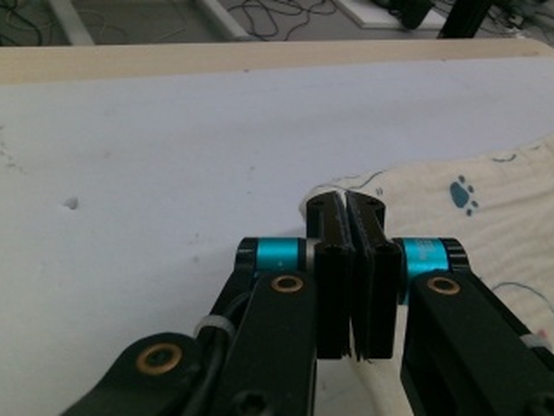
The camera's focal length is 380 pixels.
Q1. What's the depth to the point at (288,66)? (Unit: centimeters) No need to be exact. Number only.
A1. 28

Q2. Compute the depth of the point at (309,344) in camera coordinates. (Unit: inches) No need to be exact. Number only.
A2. 2

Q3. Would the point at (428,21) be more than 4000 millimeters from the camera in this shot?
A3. No.

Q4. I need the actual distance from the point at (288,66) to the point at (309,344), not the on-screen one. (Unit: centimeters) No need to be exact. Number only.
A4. 26

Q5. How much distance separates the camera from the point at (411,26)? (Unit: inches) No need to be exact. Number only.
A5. 81

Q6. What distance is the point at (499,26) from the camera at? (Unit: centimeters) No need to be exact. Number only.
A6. 249

